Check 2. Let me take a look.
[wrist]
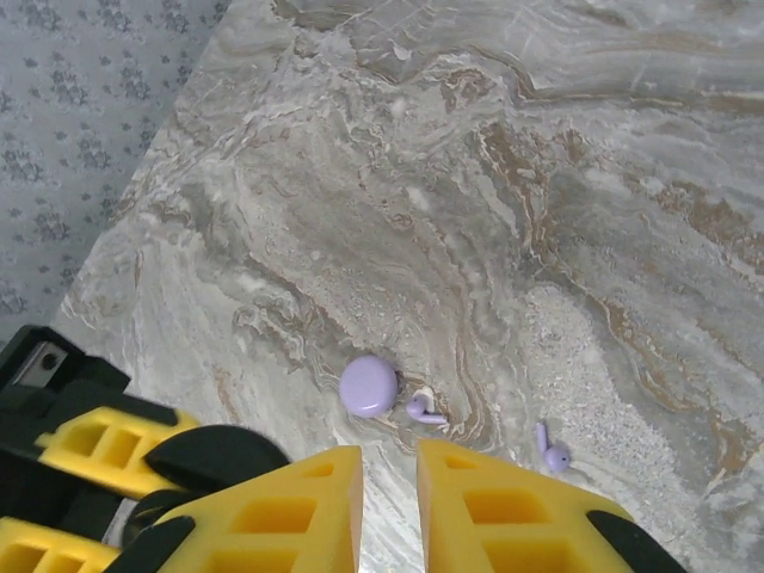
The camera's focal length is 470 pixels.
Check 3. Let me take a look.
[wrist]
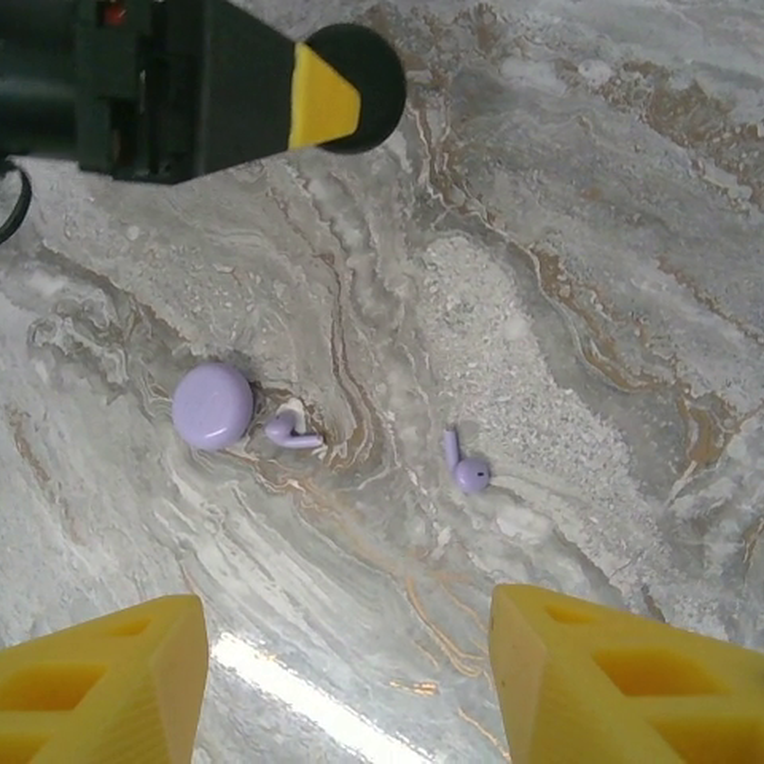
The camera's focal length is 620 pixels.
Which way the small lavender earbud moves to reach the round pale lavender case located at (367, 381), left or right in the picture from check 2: left.
